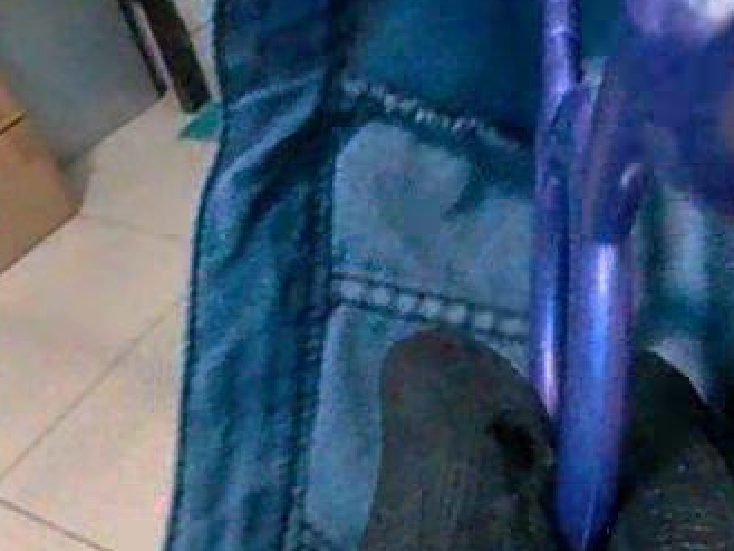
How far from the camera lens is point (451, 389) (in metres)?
0.079

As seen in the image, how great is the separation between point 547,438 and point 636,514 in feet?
0.035

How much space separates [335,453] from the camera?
0.593 ft

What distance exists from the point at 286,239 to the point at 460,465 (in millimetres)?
122

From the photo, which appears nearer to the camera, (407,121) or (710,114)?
(710,114)

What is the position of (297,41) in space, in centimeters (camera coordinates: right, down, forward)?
(-1.3, -4.5, 17.7)

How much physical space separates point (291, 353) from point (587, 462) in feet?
0.401

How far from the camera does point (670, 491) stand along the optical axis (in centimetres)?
6.7

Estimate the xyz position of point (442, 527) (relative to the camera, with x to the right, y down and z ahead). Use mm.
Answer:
(5, 18, 64)

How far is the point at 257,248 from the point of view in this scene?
0.186 metres

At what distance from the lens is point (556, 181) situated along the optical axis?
9.3 cm

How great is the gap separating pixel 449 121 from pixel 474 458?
0.118 meters

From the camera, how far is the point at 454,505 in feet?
0.215

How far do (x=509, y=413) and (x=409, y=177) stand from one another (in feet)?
0.368

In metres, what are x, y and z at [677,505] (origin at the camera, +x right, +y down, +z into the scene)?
(0.023, 0.017, 0.065)

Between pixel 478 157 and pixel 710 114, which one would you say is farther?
pixel 478 157

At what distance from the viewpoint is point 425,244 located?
0.182 metres

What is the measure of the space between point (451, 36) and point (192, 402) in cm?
8.9

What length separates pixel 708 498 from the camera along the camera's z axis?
0.215 feet

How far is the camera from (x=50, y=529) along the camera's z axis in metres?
1.191

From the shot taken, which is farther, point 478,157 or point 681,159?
point 478,157
